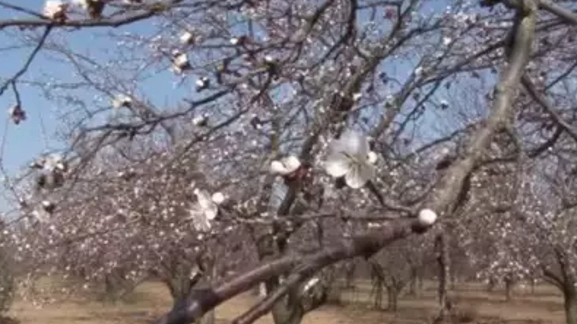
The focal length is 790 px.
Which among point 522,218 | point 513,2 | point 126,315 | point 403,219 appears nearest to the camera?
point 403,219

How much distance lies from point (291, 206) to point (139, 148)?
5215mm

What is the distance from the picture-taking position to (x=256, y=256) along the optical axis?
6758 mm

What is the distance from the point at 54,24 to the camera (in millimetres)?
2212

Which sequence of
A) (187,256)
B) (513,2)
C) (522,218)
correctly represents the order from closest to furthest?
1. (513,2)
2. (522,218)
3. (187,256)

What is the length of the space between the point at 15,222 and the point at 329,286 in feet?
19.5

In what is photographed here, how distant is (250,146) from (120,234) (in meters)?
2.51

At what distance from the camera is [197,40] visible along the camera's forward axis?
4.05 m

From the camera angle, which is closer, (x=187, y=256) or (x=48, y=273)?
(x=187, y=256)

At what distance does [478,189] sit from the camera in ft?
13.8

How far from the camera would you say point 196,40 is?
3.91 m

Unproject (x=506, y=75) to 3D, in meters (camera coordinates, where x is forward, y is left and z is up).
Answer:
(1.84, -0.51, 0.20)

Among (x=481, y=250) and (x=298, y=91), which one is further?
(x=481, y=250)

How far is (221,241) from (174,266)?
24.9 ft

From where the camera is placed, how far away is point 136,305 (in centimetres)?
2584

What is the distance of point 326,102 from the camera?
508 centimetres

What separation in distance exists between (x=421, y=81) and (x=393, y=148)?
115cm

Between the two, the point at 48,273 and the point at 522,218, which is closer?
the point at 522,218

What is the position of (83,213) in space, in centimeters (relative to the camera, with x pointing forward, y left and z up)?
(913, 234, -60)

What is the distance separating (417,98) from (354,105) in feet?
1.33

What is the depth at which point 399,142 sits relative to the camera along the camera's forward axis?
18.4ft

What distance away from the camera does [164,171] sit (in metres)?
4.69

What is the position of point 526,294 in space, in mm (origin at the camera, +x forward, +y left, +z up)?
(36624, -11225, -6231)
